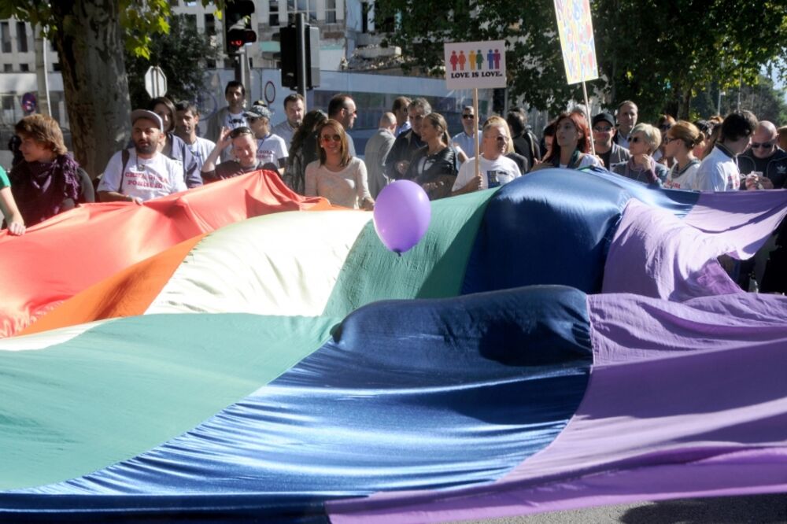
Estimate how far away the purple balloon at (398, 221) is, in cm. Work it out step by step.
Opposite edges: (400, 179), (400, 254)
Actual span ≈ 38.5 cm
Span in the image = 254 − 179 = 75 px
Focal length ≈ 940 px
Distance from the camera = focal length × actual span / span in the image = 940 × 38.5 / 75 = 482.5 cm
